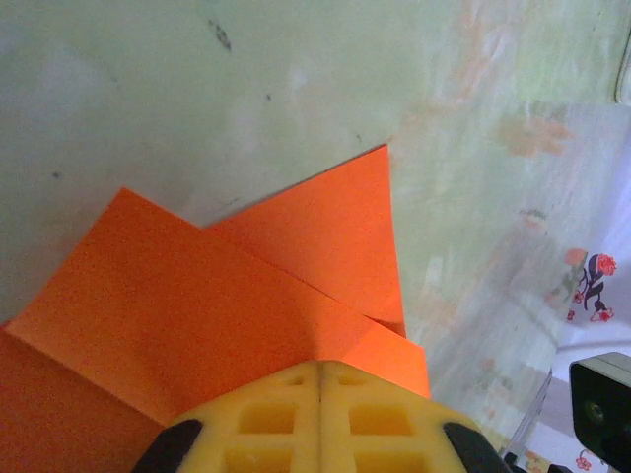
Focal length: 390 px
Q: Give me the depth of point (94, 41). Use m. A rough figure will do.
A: About 0.04 meters.
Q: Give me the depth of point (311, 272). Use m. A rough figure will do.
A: About 0.08 meters.
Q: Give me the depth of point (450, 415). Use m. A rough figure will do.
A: About 0.07 meters.
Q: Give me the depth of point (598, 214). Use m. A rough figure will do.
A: About 0.50 meters.
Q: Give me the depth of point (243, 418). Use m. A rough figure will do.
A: About 0.07 meters.
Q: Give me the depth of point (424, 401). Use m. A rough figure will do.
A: About 0.07 meters.
